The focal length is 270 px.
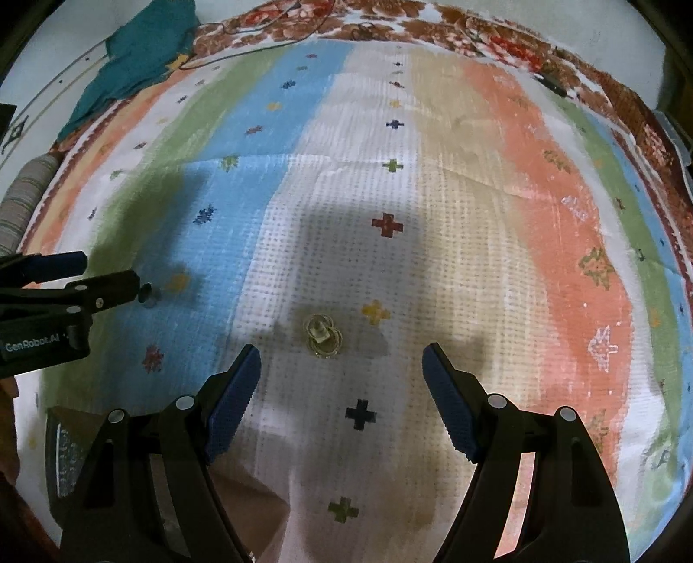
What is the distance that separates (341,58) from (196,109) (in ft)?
0.76

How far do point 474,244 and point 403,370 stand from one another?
0.09 meters

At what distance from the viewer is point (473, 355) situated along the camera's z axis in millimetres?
135

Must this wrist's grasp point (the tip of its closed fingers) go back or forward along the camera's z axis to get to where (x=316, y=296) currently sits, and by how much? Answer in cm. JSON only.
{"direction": "forward", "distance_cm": 2.3}

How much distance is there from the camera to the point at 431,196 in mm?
176

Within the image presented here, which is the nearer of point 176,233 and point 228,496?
point 228,496

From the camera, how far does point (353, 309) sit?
0.485 ft

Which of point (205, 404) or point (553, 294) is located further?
point (553, 294)

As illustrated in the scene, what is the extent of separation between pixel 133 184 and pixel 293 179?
20.0 centimetres

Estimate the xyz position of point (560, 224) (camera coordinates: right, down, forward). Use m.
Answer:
(0.182, -0.050, 0.167)

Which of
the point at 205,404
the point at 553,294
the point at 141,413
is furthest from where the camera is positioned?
the point at 553,294

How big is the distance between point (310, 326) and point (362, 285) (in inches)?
1.49

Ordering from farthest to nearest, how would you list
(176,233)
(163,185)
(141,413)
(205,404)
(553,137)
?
1. (553,137)
2. (163,185)
3. (176,233)
4. (141,413)
5. (205,404)

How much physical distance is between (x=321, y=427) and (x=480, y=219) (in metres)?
0.17

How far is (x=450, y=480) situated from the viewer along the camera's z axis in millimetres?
105

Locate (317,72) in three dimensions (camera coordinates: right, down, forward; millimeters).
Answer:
(-40, -293, 284)

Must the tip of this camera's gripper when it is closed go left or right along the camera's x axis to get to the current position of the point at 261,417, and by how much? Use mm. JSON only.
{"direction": "left", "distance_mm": 47}

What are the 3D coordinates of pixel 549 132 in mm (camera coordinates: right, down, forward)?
(271, -201, 234)

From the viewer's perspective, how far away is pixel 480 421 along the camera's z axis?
6.7cm

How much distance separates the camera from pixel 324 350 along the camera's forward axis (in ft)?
0.46

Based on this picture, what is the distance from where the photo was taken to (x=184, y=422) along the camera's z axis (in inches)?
2.39

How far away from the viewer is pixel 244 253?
0.17 meters

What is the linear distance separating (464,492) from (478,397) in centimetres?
8.3

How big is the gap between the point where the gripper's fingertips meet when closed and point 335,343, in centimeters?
1.4

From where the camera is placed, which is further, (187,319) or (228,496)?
(187,319)

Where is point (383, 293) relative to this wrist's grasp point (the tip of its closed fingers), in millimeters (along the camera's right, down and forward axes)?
(20, -31, 21)

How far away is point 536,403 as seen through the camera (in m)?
0.12
